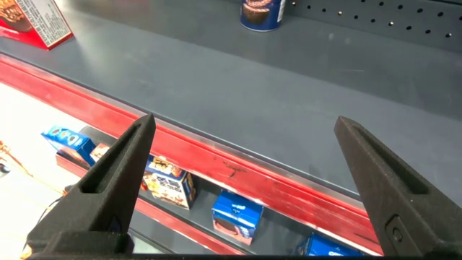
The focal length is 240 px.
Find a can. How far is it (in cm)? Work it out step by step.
Position in the image: (262, 11)
Opposite edges: (240, 15), (282, 15)
Apparent size = 282 - 240 = 42 px
True size: about 6.4 cm
Distance from the camera = focal length * true size / apparent size = 240 * 6.4 / 42 = 36.6 cm
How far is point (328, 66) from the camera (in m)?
0.327
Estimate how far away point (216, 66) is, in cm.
32.1
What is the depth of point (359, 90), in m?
0.302
